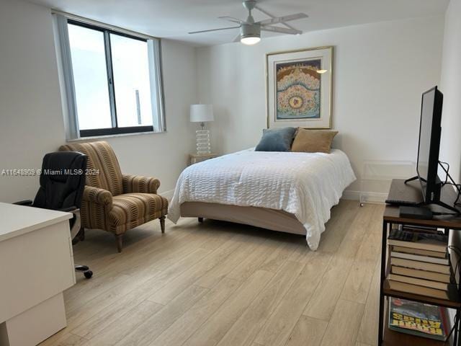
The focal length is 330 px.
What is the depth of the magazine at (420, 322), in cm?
169.7
